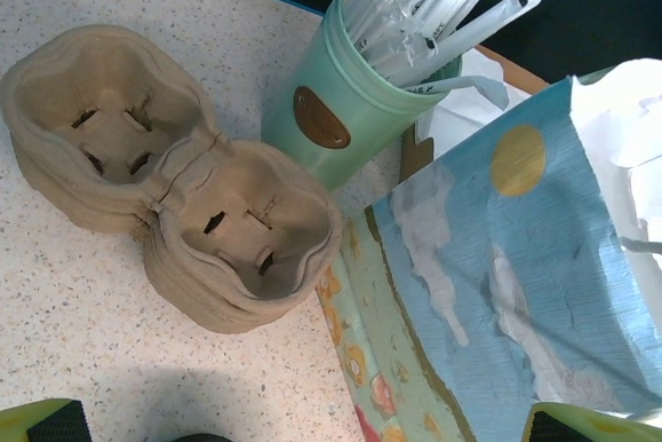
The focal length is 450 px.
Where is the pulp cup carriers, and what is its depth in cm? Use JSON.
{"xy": [170, 186], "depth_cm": 26.8}
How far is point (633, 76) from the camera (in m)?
0.201
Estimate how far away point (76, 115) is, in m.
0.291
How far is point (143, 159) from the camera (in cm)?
30.6
